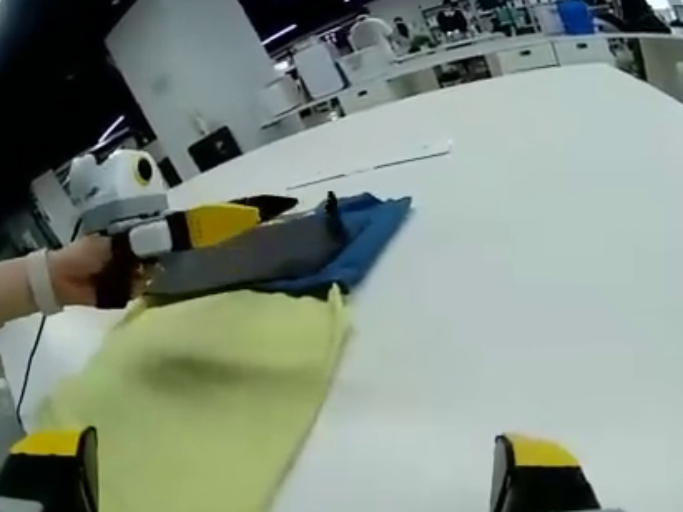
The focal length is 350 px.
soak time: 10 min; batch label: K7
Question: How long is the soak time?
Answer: 10 minutes

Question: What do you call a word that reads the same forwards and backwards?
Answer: A word that reads the same both ways is called a palindrome.

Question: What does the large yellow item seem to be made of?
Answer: Soft fabric

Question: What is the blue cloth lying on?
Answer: The blue cloth is lying on the white table.

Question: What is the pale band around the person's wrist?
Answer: It looks like a white wristband or watch strap.

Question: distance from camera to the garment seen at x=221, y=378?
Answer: 0.240 m

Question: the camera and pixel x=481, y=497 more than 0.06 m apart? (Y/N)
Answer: Y

